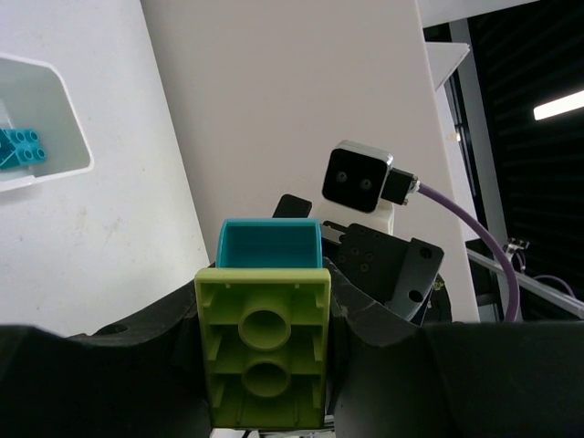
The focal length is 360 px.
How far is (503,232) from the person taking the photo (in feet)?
11.93

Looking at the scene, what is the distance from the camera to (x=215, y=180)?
30.98 inches

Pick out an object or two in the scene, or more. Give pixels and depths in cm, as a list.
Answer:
- yellow-green lego (263, 351): 9.8 cm
- cyan-blue lego (269, 245): 12.4 cm

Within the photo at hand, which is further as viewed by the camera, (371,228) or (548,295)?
(548,295)

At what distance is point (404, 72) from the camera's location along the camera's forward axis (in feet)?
2.38

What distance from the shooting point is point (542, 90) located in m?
2.88

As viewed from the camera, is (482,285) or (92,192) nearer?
(92,192)

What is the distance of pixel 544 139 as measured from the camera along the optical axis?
2.99m

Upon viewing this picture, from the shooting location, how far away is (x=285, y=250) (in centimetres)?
12.1

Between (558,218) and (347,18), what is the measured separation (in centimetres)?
323.3

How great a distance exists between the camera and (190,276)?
0.65 meters

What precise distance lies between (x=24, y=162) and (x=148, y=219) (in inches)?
9.56

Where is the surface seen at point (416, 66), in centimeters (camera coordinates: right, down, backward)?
(25.0, -32.2, -72.3)

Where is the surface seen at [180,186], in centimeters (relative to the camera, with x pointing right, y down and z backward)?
(-22.3, -7.4, -69.9)

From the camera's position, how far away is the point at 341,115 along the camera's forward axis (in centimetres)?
74.7

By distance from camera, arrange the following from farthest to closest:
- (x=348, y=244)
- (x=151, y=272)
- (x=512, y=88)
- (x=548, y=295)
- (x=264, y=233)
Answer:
(x=512, y=88) > (x=548, y=295) > (x=151, y=272) > (x=348, y=244) > (x=264, y=233)

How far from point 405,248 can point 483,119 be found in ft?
12.79

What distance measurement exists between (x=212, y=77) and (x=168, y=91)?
0.330ft
